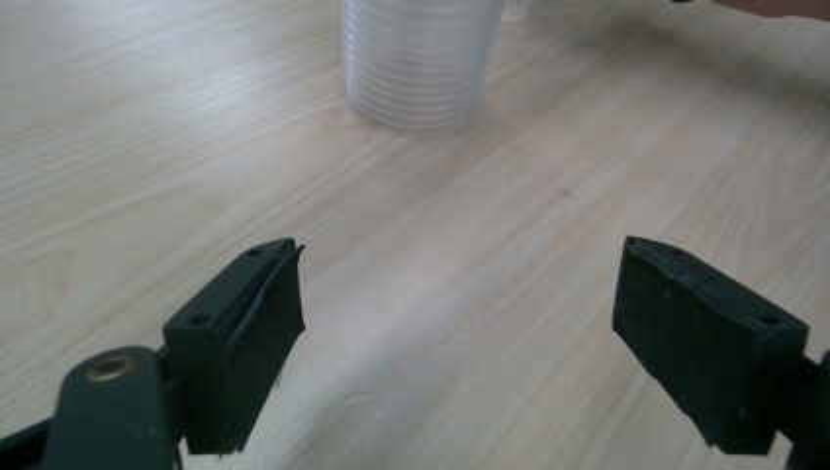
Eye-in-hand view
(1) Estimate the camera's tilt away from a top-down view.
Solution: 36°.
